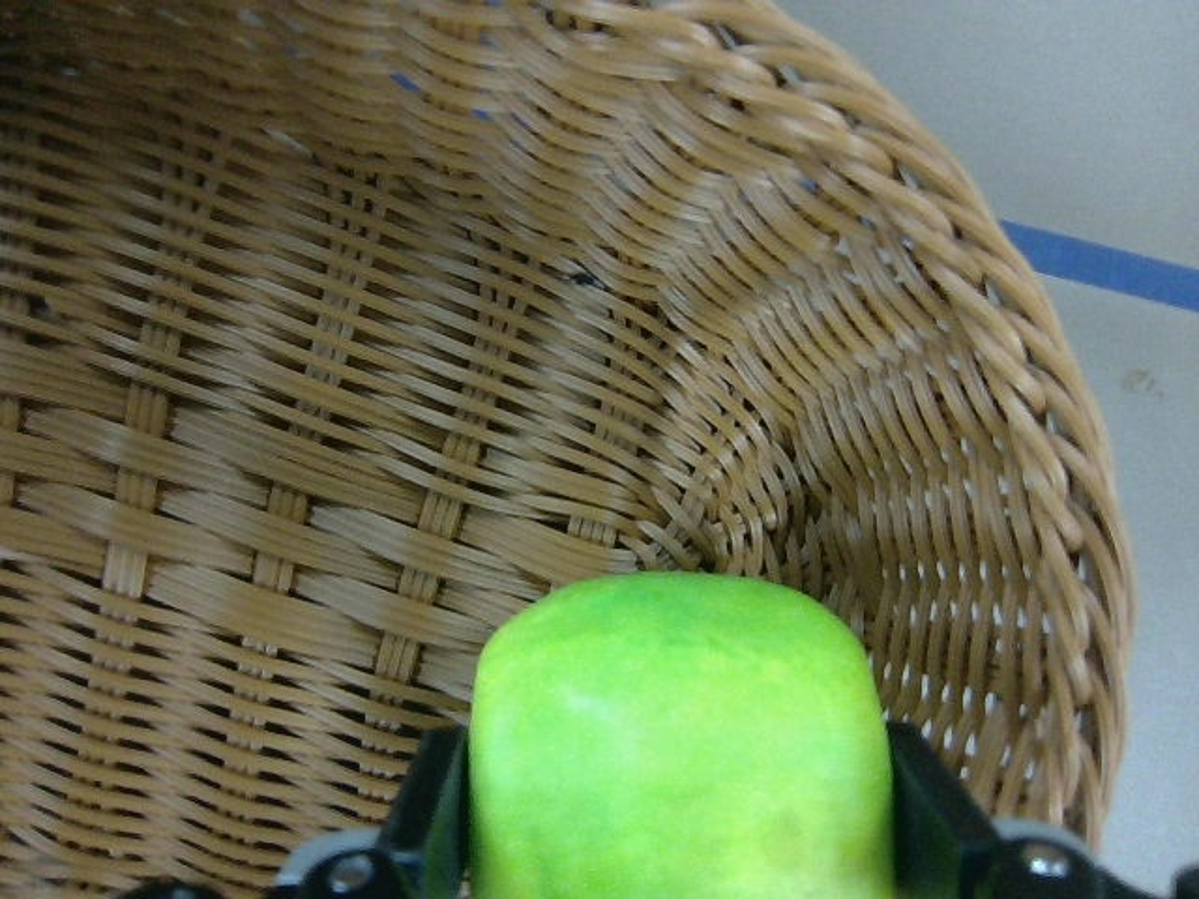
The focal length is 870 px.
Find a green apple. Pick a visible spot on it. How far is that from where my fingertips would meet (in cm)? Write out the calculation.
Where the fingertips would meet: at (669, 769), depth ≈ 16.0 cm
Green apple: at (680, 731), depth ≈ 13.4 cm
Ahead = object depth − fingertip depth = 13.4 − 16.0 = -2.6 cm
Right of the fingertips ≈ 0.0 cm
Down from the fingertips ≈ -1.5 cm
Total distance = √(ahead² + right² + down²) = √((-2.6)² + 0.0² + (-1.5)²) = 3.0 cm
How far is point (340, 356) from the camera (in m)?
0.189
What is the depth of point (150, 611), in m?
0.189
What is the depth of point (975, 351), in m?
0.147
